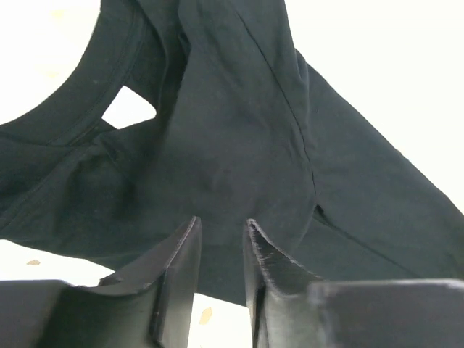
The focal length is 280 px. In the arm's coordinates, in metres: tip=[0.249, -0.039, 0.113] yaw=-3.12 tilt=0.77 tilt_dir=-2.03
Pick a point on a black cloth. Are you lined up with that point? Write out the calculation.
Black cloth: pixel (250, 137)
Going straight down, the gripper lands at: (175, 185)
Offset right in the picture ≈ 0.072 m
Offset up in the picture ≈ 0.039 m
Picture right, in the arm's axes = (cos(yaw), sin(yaw)) = (cos(-3.12), sin(-3.12)) = (-1.000, -0.022)
Picture up, in the arm's axes = (-sin(yaw), cos(yaw)) = (0.022, -1.000)
Move = offset right × picture right + offset up × picture up = 0.072 × (-1.000, -0.022) + 0.039 × (0.022, -1.000) = (-0.071, -0.041) m
New position = tip + move = (0.249, -0.039) + (-0.071, -0.041) = (0.178, -0.080) m
Length of the move = √((-0.071)² + (-0.041)²) = 0.082 m
Lined up (within 0.02 m)? 0.082 ≥ 0.02, so no
